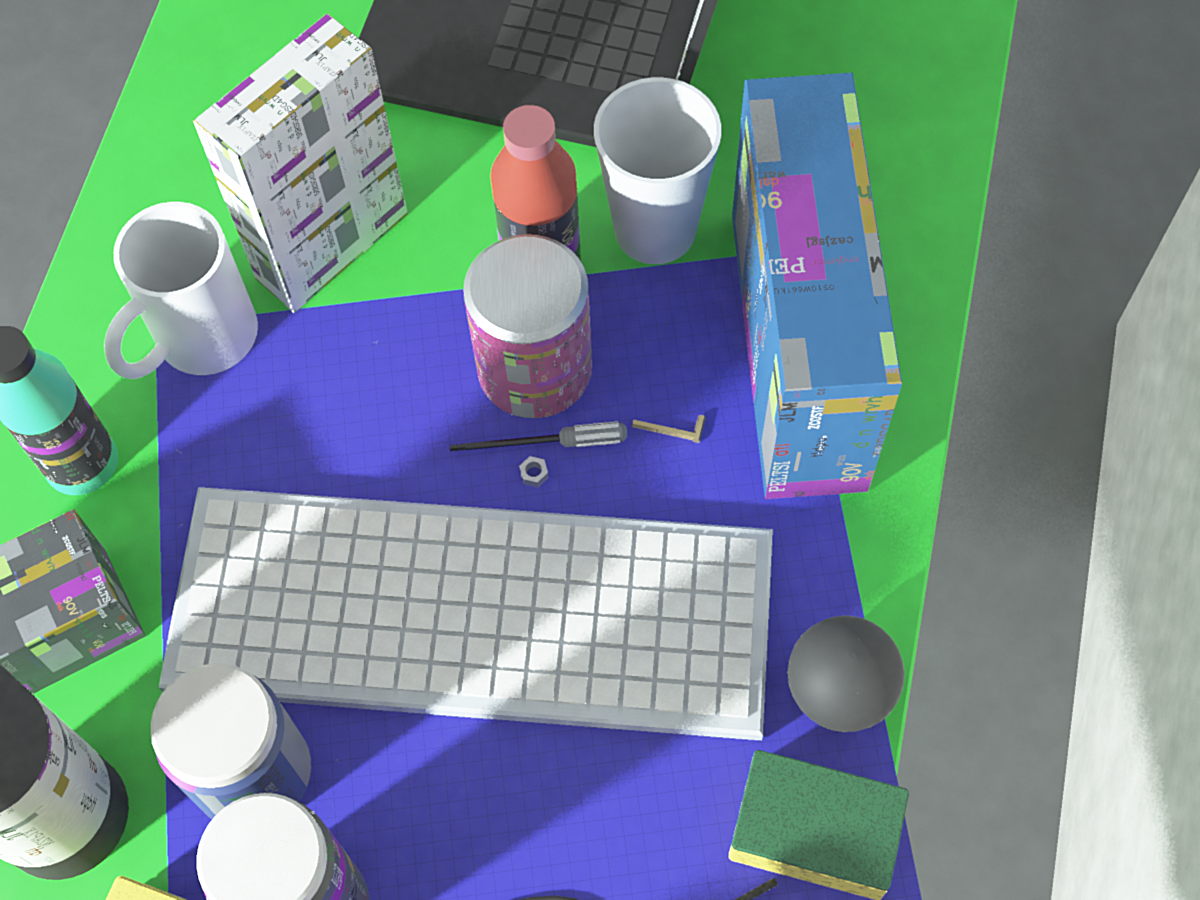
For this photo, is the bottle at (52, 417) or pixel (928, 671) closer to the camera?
The bottle at (52, 417).
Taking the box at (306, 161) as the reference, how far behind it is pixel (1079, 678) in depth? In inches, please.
35.0 inches.
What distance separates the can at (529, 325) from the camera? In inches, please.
39.6 inches.
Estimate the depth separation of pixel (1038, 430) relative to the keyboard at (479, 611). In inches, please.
40.8 inches.
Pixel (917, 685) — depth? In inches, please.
76.2 inches.
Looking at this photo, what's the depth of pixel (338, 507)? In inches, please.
41.9 inches.
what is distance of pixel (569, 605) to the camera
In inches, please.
40.6 inches.
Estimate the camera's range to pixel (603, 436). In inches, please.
42.6 inches.
